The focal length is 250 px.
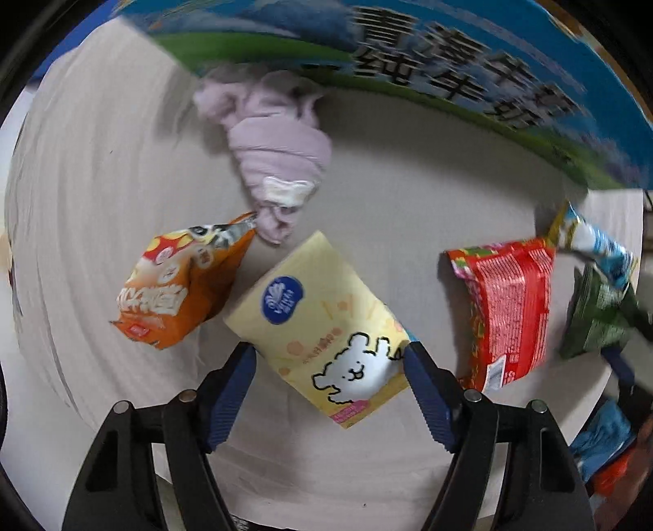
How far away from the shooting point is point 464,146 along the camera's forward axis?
0.348ft

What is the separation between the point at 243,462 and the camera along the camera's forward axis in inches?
5.89

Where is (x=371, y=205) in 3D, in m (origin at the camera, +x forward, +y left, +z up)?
(0.115, -0.021, 0.033)

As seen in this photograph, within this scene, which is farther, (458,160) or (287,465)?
(287,465)

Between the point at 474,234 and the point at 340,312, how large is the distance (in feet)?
0.267

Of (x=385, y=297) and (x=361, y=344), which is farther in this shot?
(x=385, y=297)

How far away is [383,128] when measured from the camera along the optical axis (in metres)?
0.107

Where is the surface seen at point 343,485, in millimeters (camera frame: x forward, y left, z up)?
(149, -12, -169)

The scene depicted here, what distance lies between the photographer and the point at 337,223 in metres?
0.117

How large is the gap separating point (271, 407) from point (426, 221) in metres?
0.140

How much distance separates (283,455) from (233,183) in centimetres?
18.0

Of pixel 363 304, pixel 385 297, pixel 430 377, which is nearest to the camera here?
pixel 430 377

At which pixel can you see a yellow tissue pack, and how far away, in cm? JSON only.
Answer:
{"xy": [323, 319], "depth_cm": 10.0}

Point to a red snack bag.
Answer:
[506, 311]

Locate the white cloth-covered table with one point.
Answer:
(102, 163)

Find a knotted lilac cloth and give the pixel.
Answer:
[282,163]

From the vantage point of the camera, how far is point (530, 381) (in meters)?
0.128

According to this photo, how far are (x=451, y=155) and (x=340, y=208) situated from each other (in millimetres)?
66

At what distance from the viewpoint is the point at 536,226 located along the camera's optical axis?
11.0 centimetres

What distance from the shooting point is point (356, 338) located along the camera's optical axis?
10.0cm

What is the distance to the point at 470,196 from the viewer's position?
111mm

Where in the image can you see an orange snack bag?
(180, 286)
